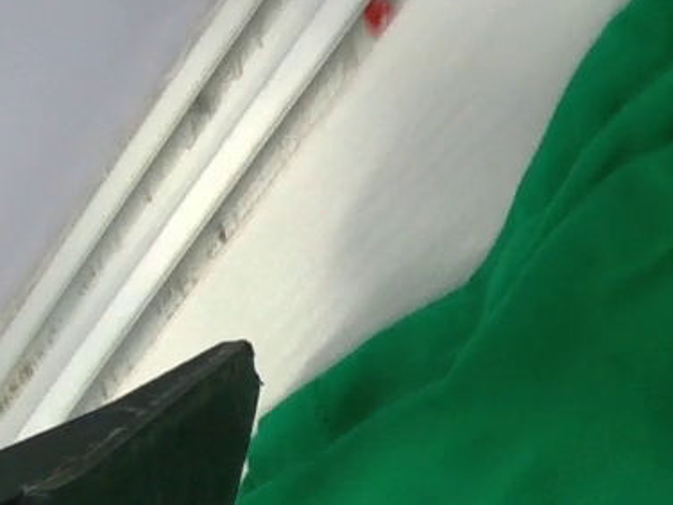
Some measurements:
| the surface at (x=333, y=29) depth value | 17.8 centimeters |
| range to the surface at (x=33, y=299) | 22.6 centimeters |
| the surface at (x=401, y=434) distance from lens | 17.5 centimeters |
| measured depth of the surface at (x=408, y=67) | 17.3 centimeters |
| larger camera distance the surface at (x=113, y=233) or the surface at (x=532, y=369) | the surface at (x=113, y=233) |
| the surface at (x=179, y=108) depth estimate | 19.9 centimeters |
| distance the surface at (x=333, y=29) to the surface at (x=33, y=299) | 11.3 centimeters |
